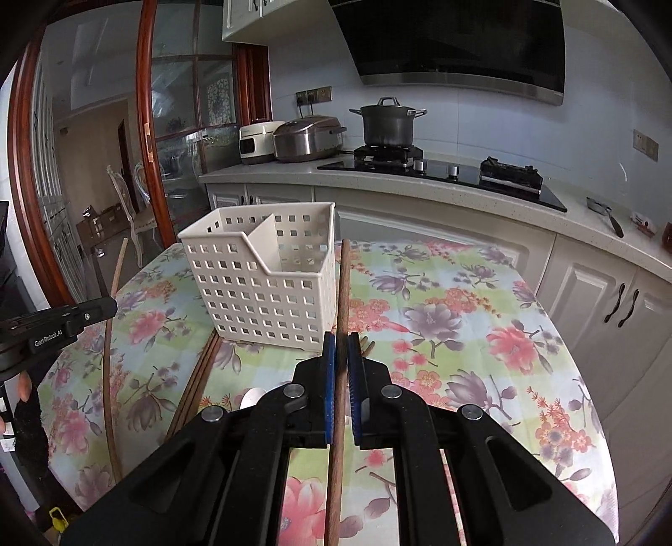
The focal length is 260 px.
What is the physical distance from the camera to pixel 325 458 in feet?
0.597

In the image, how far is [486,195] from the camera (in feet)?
1.710

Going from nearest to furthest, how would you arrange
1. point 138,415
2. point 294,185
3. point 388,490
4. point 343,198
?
point 388,490, point 138,415, point 343,198, point 294,185

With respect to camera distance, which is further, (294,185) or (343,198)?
(294,185)

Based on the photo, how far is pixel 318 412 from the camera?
0.224 feet

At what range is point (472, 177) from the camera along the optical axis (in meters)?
0.684

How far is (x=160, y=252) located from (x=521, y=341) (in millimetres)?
3230

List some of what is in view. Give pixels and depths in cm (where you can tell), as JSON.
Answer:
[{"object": "kitchen counter", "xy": [420, 185], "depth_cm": 60.4}, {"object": "white perforated utensil basket", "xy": [269, 273], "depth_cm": 23.0}, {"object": "white spoon", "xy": [251, 397]}]

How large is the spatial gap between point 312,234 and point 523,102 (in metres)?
1.127

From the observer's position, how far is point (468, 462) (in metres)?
0.047

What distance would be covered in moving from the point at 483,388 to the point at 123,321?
541mm

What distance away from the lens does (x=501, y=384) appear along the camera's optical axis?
0.740 feet

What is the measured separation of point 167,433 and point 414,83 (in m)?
1.309

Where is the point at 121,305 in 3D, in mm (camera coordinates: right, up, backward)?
(-423, -54, -374)

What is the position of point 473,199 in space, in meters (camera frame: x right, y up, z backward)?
(0.323, 0.186, -0.540)

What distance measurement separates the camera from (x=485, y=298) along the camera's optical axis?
1.161ft

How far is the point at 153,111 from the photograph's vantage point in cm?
90.8

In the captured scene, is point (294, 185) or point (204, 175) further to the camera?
point (204, 175)
